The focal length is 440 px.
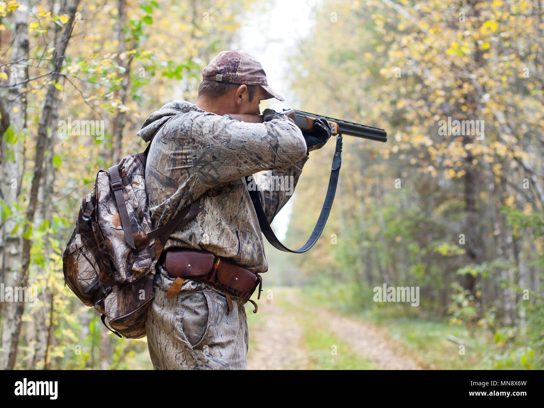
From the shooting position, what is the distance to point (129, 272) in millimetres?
2367

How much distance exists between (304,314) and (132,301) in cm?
1746

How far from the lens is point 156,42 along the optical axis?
33.5ft

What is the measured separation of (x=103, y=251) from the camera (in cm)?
248

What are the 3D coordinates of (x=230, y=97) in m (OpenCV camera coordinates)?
(-0.25, -0.63, 2.62)

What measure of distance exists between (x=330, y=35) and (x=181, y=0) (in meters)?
8.94

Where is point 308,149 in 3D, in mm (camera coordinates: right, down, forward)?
(257, -389, 3153)

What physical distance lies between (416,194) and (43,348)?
43.9 feet

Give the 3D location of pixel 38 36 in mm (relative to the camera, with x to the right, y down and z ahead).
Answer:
(-2600, -1865, 4940)

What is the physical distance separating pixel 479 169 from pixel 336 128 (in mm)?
7489

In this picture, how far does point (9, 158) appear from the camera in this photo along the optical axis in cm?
415

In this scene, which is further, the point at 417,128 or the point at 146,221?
the point at 417,128

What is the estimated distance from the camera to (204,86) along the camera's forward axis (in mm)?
2641

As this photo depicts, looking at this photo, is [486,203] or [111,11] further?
[486,203]

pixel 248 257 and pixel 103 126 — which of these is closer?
pixel 248 257

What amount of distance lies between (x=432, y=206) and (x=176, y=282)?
45.6 feet

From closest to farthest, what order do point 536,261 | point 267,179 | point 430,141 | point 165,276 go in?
1. point 165,276
2. point 267,179
3. point 536,261
4. point 430,141

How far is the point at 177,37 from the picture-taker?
34.5 feet

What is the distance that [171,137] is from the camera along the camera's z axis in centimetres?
245

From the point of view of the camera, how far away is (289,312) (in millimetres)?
20393

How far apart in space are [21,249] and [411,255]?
12413mm

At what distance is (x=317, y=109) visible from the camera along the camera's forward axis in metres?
21.6

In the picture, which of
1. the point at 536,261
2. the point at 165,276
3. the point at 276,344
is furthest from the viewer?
the point at 276,344
